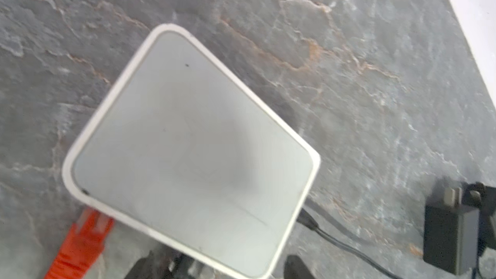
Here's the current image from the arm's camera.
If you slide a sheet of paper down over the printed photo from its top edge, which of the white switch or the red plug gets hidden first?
the white switch
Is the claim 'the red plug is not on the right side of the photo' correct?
yes
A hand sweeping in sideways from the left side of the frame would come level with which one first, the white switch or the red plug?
the red plug
